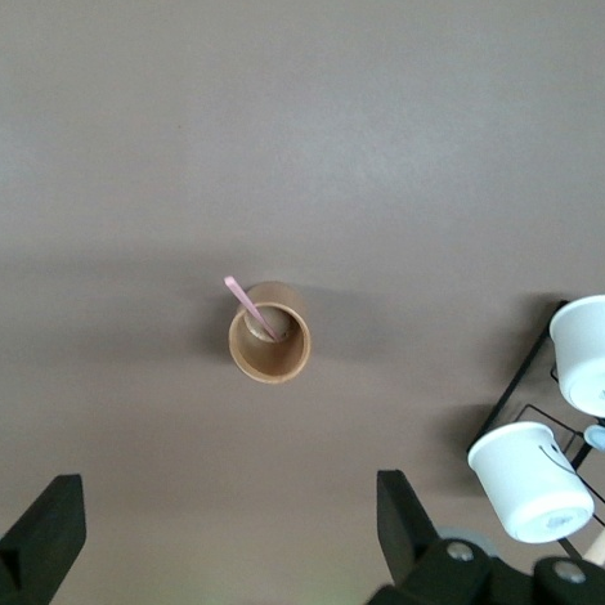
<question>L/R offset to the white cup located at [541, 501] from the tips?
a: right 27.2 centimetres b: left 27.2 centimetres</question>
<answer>a: right 27.2 centimetres</answer>
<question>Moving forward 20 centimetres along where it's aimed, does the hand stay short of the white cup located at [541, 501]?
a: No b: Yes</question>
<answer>b: Yes</answer>
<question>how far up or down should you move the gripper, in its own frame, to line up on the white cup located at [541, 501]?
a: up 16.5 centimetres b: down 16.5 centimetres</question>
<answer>b: down 16.5 centimetres</answer>
